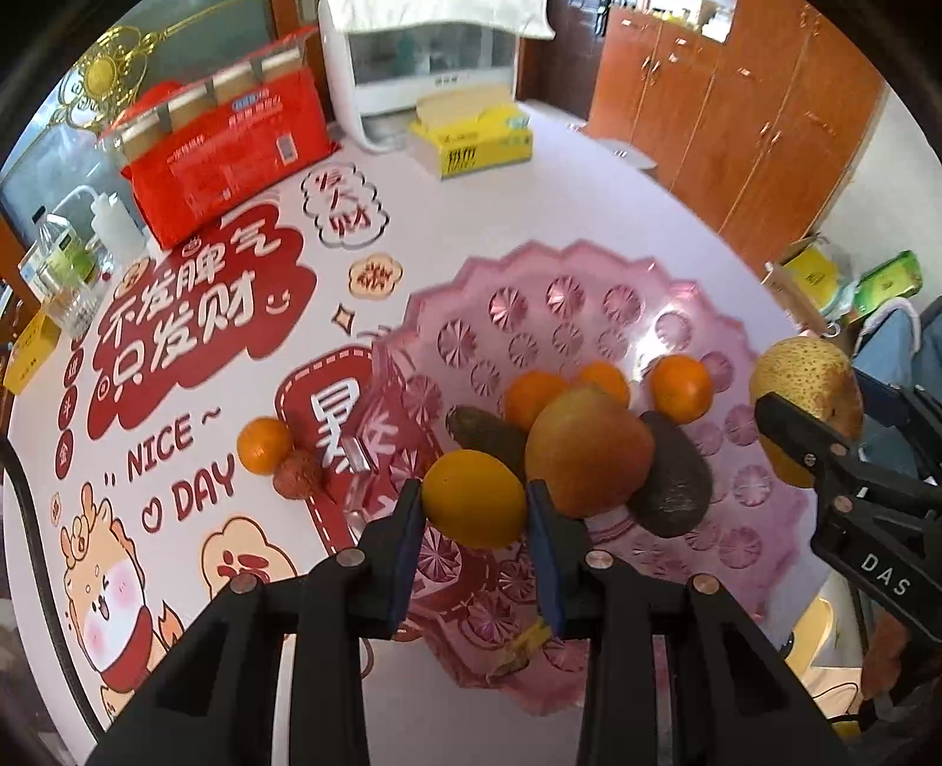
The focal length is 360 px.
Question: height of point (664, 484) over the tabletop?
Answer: Its height is 5.4 cm.

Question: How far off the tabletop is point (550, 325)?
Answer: It's 3.1 cm up.

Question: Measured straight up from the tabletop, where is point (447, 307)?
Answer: Its height is 6.0 cm.

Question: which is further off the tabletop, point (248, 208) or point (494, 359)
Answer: It's point (494, 359).

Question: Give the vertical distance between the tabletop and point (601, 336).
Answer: Its height is 2.6 cm.

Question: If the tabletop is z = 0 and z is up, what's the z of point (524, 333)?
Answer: It's 3.1 cm up.

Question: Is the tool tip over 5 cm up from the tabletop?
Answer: yes

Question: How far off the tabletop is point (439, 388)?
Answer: It's 3.8 cm up.

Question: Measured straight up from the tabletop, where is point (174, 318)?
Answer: Its height is 0.0 cm.

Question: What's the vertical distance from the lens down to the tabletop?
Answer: It's 22.3 cm up.

